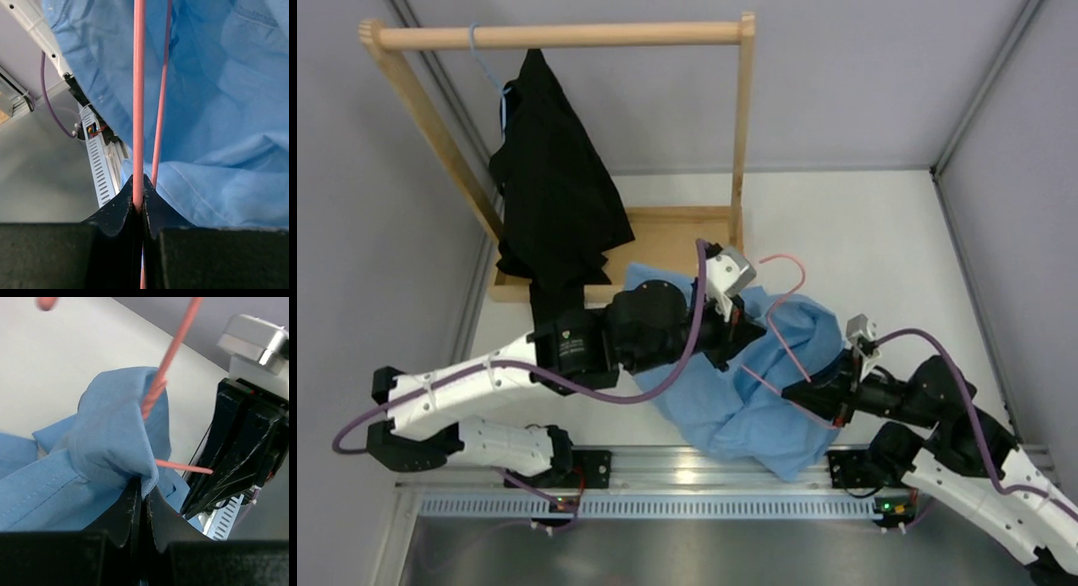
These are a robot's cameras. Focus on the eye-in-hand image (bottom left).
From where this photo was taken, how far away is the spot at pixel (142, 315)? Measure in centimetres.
~72.7 centimetres
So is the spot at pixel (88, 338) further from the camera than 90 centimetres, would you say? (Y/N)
N
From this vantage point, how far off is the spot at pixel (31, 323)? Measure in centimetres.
~60.9 centimetres
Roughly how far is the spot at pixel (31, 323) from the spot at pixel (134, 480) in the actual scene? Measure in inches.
~23.6 inches
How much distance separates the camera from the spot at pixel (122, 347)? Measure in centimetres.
~64.6 centimetres
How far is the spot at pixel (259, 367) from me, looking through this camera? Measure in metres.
~0.208 metres
